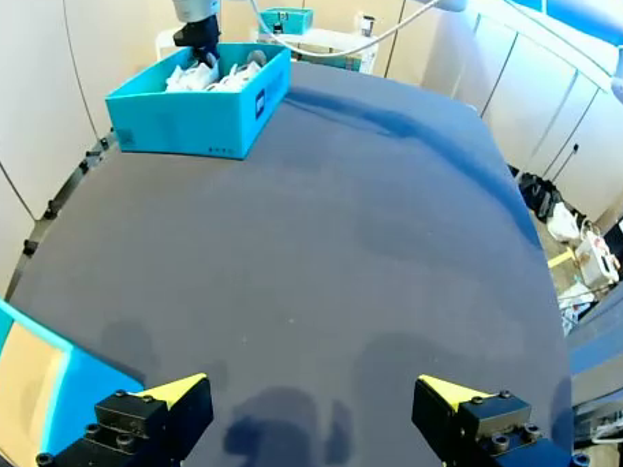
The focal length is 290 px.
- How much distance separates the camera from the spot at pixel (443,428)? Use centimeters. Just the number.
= 7.4
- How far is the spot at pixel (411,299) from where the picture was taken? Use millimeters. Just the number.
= 368
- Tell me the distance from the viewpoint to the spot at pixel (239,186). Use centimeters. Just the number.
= 47.3
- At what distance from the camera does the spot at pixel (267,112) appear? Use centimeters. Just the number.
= 59.1
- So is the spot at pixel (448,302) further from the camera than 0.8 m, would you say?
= Nope
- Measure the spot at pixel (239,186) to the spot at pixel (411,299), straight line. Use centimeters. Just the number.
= 32.4
